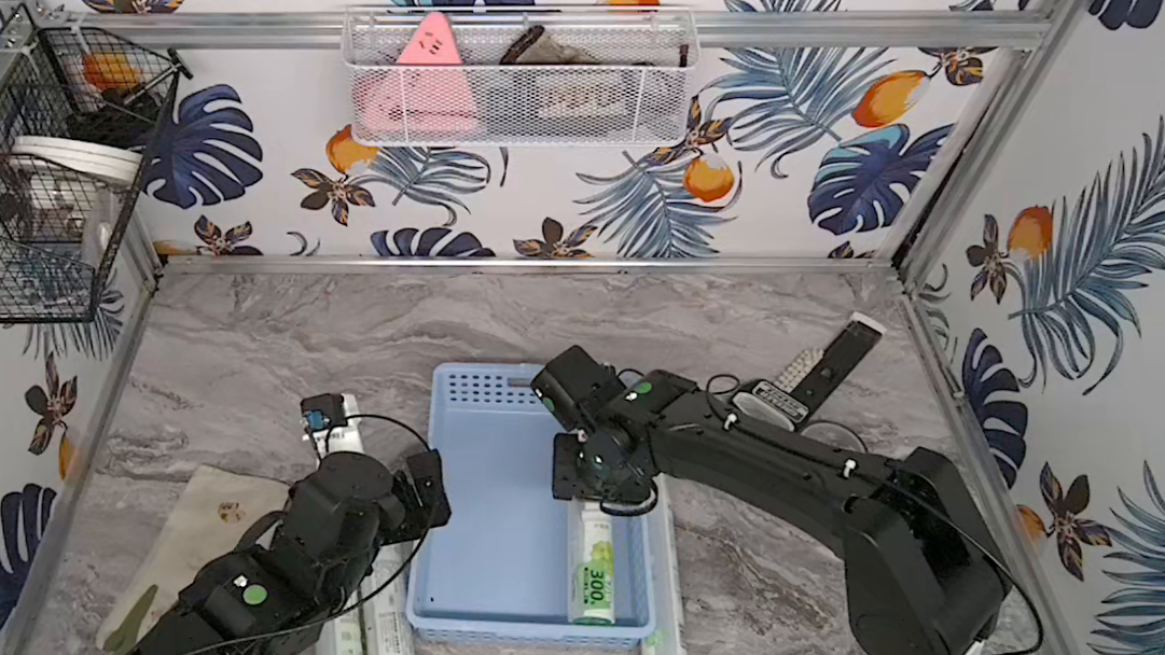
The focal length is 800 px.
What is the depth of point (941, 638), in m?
0.498
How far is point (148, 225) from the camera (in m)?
1.208
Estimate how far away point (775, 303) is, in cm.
120.3
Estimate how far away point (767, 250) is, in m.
1.290
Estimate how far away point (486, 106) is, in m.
0.896
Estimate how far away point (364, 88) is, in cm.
94.2
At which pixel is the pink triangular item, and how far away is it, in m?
(416, 94), 0.885 m
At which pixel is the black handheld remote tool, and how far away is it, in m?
(810, 375), 1.096 m
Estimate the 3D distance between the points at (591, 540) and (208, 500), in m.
0.469
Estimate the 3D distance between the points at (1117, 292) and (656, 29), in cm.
57.5
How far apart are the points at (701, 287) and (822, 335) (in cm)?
18.7
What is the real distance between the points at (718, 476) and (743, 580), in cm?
37.2
